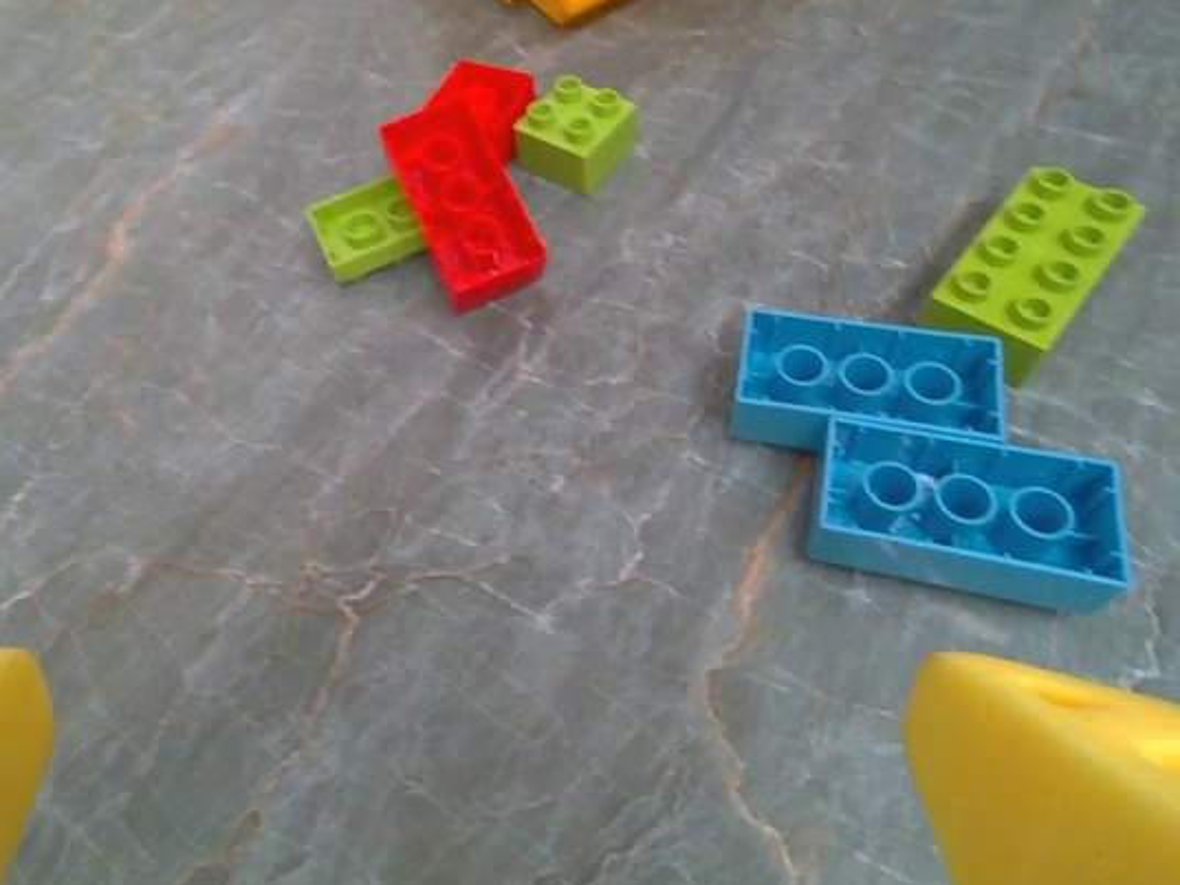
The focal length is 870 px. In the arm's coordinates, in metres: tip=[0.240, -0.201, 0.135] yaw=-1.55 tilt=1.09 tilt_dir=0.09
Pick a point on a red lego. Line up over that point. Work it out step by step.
Red lego: at (465, 205)
Where the gripper would land: (551, 855)
Gap right in the picture ≈ -0.016 m
Gap up in the picture ≈ 0.184 m
Picture right, in the arm's axes = (cos(yaw), sin(yaw)) = (cos(-1.55), sin(-1.55)) = (0.021, -1.000)
Picture up, in the arm's axes = (-sin(yaw), cos(yaw)) = (1.000, 0.021)
Move = gap right × picture right + gap up × picture up = -0.016 × (0.021, -1.000) + 0.184 × (1.000, 0.021) = (0.184, 0.020) m
Goal = tip + move = (0.240, -0.201) + (0.184, 0.020) = (0.424, -0.181) m
Distance to move = √(0.184² + 0.020²) = 0.185 m
Already lined up (within 0.02 m)? 0.185 ≥ 0.02, so no
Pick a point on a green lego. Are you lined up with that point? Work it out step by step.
Green lego: at (1038, 260)
Where the gripper would land: (551, 855)
Gap right in the picture ≈ 0.146 m
Gap up in the picture ≈ 0.142 m
Picture right, in the arm's axes = (cos(yaw), sin(yaw)) = (cos(-1.55), sin(-1.55)) = (0.021, -1.000)
Picture up, in the arm's axes = (-sin(yaw), cos(yaw)) = (1.000, 0.021)
Move = gap right × picture right + gap up × picture up = 0.146 × (0.021, -1.000) + 0.142 × (1.000, 0.021) = (0.145, -0.143) m
Goal = tip + move = (0.240, -0.201) + (0.145, -0.143) = (0.385, -0.344) m
Distance to move = √(0.145² + (-0.143)²) = 0.204 m
Lined up (within 0.02 m)? 0.204 ≥ 0.02, so no
